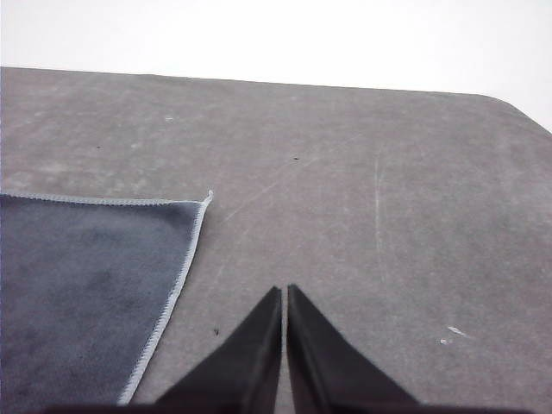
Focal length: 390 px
Tell me the distance between the camera and pixel (147, 34). (Unit: cm)
Answer: 64.9 cm
Tell me the distance between the camera and pixel (149, 38). (Unit: cm)
Answer: 65.3 cm
Tell me the distance between the camera and pixel (234, 220). (Unit: cm)
Answer: 34.7 cm
Tell me the distance between the camera and pixel (141, 178). (Unit: cm)
Answer: 39.6 cm
Tell me the distance between the camera and pixel (442, 186). (Unit: cm)
Answer: 42.0 cm
Tell me the distance between the camera and pixel (498, 245). (Unit: cm)
Answer: 34.0 cm
distance from camera to pixel (502, 111) (cm)?
Answer: 63.8 cm
